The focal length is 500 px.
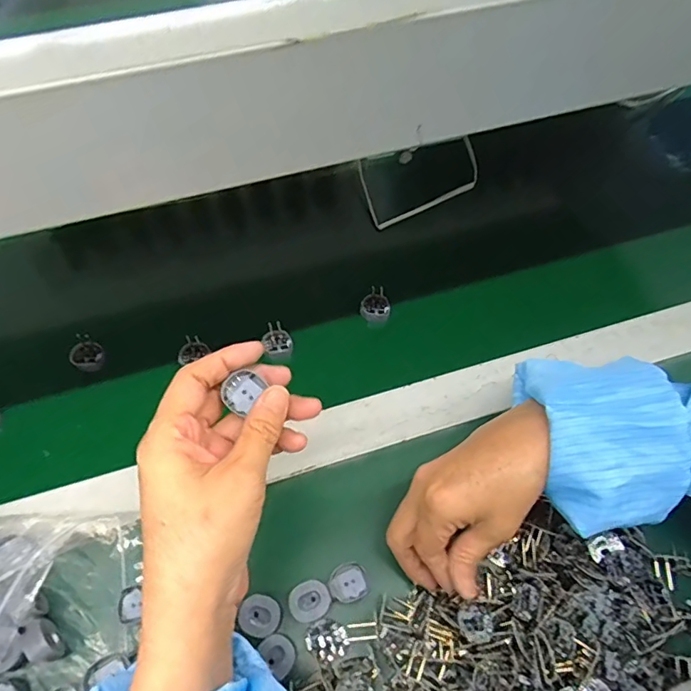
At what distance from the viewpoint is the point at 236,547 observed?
22.9 centimetres

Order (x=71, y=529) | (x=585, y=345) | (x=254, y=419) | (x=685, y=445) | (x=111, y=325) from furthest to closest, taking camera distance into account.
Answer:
(x=111, y=325) → (x=585, y=345) → (x=71, y=529) → (x=685, y=445) → (x=254, y=419)

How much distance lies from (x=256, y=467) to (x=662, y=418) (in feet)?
0.786

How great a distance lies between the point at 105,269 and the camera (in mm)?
675

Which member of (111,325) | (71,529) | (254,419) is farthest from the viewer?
(111,325)

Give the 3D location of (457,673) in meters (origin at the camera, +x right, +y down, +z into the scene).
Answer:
(0.073, 0.215, 0.325)

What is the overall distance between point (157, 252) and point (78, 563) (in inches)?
17.19

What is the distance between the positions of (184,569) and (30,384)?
606mm

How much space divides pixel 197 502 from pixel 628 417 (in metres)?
0.252

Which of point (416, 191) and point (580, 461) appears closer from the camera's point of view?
point (580, 461)

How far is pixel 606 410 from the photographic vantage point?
304 mm

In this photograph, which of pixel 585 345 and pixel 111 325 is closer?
pixel 585 345

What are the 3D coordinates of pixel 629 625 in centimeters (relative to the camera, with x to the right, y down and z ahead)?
(19.0, 18.8, 33.2)

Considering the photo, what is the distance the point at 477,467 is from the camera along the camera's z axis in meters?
0.309

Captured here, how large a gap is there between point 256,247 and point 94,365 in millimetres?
313

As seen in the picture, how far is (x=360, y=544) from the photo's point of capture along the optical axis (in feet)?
1.284

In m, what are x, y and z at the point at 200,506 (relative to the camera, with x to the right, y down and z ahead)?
(-0.066, 0.074, 0.226)

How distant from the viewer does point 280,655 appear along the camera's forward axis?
1.084 ft

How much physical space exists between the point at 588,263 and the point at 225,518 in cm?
53.9

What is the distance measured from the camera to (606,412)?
30.4 cm

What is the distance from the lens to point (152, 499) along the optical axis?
232mm

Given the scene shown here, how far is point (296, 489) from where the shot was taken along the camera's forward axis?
1.322 ft

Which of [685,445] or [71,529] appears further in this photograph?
[71,529]
